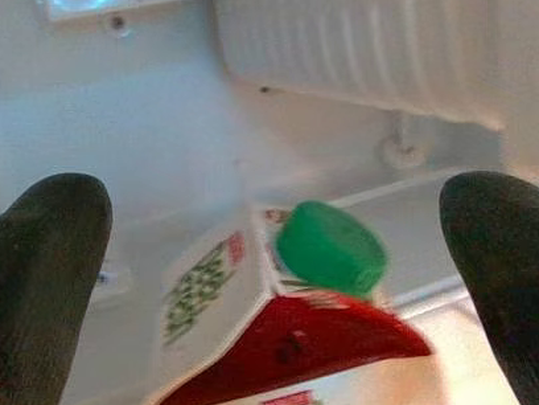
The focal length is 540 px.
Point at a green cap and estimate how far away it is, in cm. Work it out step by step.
Pixel: (324, 246)
Opposite edges: (284, 226), (381, 274)
Apparent size = √((381 - 284)² + (274 - 226)²) = 108 px
Real size ≈ 2.8 cm
Depth = focal length × real size / apparent size = 540 × 2.8 / 108 = 14.0 cm
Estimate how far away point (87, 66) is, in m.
0.31
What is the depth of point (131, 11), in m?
0.32
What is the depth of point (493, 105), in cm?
12.4
